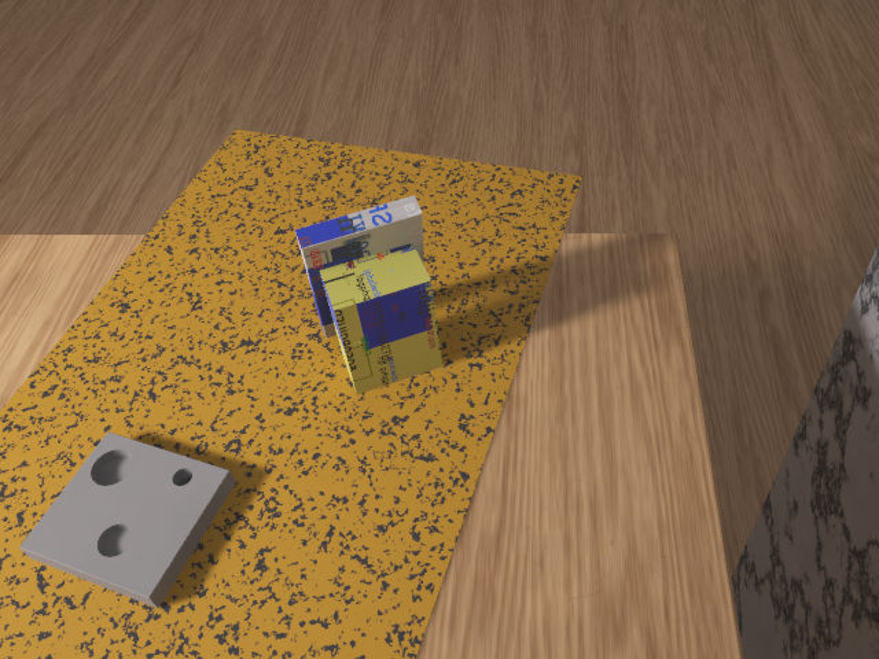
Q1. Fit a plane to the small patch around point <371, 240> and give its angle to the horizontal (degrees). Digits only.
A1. 76

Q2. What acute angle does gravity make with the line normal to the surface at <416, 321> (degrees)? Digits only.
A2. 90

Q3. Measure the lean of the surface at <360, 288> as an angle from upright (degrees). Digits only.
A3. 90

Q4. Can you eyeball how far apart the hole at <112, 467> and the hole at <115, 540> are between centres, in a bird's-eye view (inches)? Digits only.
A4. 2.1

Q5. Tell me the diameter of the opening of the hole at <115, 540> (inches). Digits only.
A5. 0.8

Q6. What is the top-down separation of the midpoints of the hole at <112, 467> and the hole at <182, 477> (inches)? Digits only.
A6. 1.9

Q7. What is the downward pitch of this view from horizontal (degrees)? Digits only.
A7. 48

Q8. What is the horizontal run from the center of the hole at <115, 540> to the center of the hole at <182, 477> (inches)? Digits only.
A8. 2.0

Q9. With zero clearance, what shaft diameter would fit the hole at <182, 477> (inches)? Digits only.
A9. 0.5

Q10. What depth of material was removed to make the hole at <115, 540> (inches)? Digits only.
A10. 0.3

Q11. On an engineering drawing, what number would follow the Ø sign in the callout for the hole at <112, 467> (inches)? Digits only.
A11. 1.0

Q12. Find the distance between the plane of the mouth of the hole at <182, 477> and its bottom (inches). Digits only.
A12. 0.4

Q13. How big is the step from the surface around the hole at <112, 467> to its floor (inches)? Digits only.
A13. 0.4

